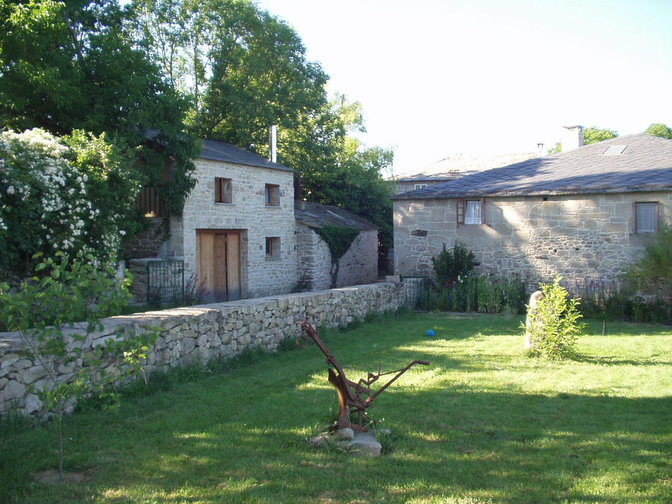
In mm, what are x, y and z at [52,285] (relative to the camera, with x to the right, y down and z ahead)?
(-2101, 245, 4180)

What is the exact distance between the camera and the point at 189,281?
15.2 m

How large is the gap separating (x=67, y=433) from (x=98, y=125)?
10.2 metres

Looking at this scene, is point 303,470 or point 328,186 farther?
point 328,186

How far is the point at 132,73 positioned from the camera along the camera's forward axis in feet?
47.1

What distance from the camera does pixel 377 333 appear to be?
11383 millimetres

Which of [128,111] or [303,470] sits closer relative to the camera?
[303,470]

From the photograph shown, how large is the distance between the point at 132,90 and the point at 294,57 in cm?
1316

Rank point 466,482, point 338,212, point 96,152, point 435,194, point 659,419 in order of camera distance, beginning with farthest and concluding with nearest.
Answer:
point 338,212 → point 435,194 → point 96,152 → point 659,419 → point 466,482

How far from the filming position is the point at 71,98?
1314 cm

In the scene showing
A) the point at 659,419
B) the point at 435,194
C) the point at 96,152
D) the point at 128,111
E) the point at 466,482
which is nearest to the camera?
the point at 466,482

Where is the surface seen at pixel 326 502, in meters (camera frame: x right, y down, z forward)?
(-0.07, 1.73, 3.91)

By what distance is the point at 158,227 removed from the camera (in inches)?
603

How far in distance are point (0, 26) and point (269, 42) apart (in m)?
14.7

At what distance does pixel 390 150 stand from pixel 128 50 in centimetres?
2255

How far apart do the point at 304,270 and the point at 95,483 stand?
1532 centimetres

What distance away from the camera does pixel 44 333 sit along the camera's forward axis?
4270 mm

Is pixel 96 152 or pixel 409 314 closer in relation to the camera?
pixel 96 152

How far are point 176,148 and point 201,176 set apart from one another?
50.2 inches

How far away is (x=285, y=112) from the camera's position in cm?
2461

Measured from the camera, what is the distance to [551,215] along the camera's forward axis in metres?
15.6

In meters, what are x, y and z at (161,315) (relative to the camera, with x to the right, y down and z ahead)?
(-2.25, 0.82, 7.28)

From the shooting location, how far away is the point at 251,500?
3.94m
